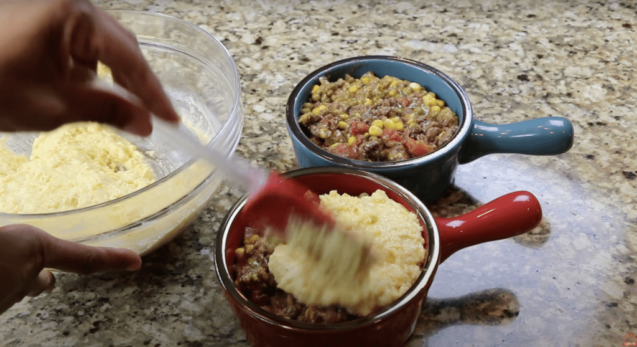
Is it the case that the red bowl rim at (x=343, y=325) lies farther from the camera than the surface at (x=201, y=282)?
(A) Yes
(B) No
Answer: (B)
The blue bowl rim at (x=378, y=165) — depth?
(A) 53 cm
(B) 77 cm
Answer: (A)
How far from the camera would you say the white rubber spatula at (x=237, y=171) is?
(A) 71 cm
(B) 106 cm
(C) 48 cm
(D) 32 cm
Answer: (C)
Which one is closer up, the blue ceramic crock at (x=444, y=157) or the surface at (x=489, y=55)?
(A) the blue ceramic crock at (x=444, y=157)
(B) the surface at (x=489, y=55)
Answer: (A)
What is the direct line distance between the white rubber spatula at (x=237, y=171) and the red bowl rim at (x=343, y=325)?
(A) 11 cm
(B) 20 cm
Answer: (A)
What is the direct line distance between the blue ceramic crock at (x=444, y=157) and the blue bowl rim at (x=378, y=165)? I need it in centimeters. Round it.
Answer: 5 cm
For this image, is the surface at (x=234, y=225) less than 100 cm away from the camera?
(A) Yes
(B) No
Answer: (A)
